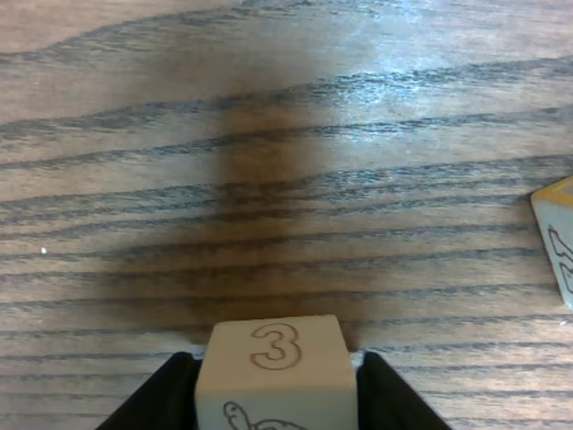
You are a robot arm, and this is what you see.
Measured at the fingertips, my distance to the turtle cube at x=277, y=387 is 2.1 cm.
